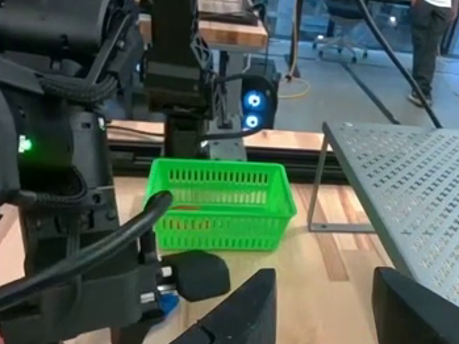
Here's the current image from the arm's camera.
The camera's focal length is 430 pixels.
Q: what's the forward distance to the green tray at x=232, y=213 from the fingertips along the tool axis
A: Approx. 31.0 centimetres.
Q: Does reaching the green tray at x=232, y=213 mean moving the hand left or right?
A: Left.
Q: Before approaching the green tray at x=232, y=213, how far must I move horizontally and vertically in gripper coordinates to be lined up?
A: 7.2 centimetres left; 8.8 centimetres down.
